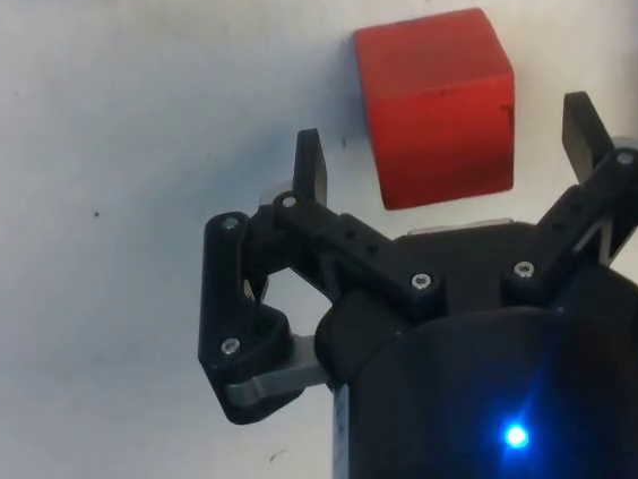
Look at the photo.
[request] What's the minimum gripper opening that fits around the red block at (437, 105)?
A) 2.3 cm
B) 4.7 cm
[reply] B
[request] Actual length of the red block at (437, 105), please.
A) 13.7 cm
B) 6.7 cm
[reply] B
